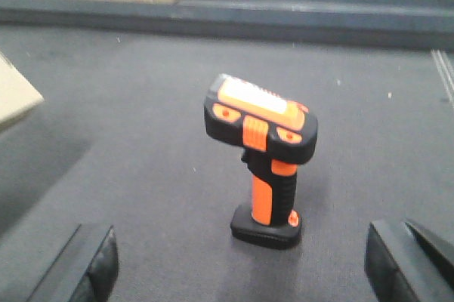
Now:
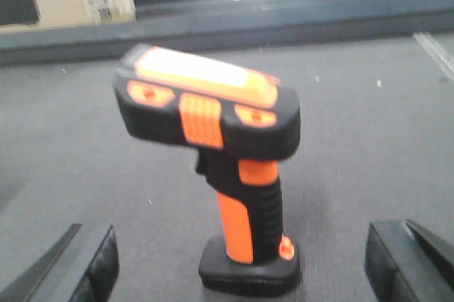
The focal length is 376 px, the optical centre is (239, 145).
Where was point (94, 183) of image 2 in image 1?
[151, 148]
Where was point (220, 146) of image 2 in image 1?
[264, 150]
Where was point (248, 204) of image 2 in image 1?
[273, 187]
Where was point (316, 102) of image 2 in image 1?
[333, 104]
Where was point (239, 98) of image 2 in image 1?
[280, 122]
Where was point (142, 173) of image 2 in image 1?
[188, 145]
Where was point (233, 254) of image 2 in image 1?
[256, 217]
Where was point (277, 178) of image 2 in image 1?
[295, 173]
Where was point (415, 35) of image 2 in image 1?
[432, 52]
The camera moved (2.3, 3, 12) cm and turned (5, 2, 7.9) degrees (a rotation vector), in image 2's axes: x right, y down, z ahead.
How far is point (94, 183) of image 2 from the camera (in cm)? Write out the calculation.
Match in image 1: (151, 148)
Lens distortion: small
Corrected for the turn = (151, 148) rotated by (-5, -2, -7.9) degrees = (140, 194)
Disparity in x = 140 - 94 = 46 px
Pixels from centre = 140 - 239 = -99 px
Depth = (focal length * move right - pixels from centre * move ahead) / disparity = (376 * 2.3 - (-99) * 12) / 46 = (864.8 - (-1188)) / 46 = 2052.8 / 46 = 44.6 cm
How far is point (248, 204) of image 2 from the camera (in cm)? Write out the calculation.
Match in image 1: (273, 187)
Lens distortion: small
Corrected for the turn = (273, 187) rotated by (-5, -2, -7.9) degrees = (268, 216)
Disparity in x = 268 - 248 = 20 px
Pixels from centre = 268 - 239 = 29 px
Depth = (focal length * move right - pixels from centre * move ahead) / disparity = (376 * 2.3 - 29 * 12) / 20 = (864.8 - 348) / 20 = 516.8 / 20 = 25.8 cm
